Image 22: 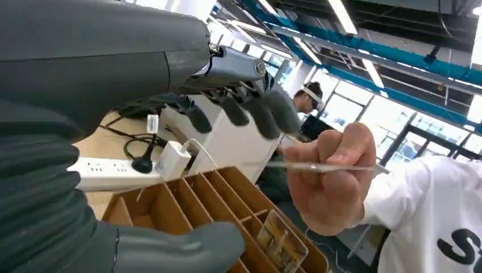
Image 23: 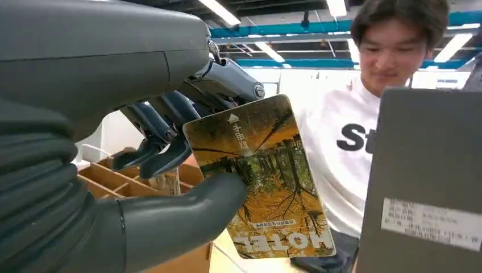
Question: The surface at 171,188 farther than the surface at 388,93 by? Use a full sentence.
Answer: The surface at 171,188 is farther from the camera than the surface at 388,93 by 0.094 metres.

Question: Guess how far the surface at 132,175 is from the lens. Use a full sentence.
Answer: From the lens, the surface at 132,175 is about 0.350 metres away.

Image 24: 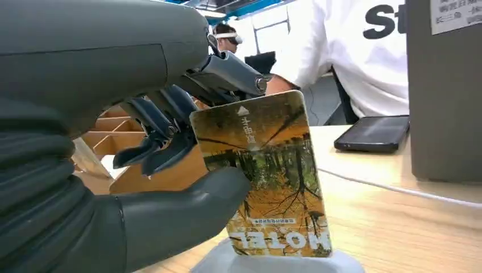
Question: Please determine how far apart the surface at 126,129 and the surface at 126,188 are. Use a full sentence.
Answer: Measured point to point, the surface at 126,129 and the surface at 126,188 are 0.121 metres apart.

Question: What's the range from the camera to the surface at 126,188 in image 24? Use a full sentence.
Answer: The surface at 126,188 in image 24 is at a depth of 0.188 metres.

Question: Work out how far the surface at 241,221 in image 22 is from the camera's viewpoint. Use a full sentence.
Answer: The camera is separated from the surface at 241,221 in image 22 by 0.292 metres.

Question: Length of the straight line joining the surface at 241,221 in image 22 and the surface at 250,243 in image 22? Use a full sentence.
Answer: The Euclidean distance from the surface at 241,221 in image 22 to the surface at 250,243 in image 22 measures 0.031 metres.

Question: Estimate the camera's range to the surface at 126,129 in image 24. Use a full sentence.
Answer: Looking through the camera, the surface at 126,129 in image 24 is about 0.288 metres away.

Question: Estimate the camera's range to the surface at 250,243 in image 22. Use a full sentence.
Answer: From the look of it, the surface at 250,243 in image 22 is 0.269 metres from the camera.

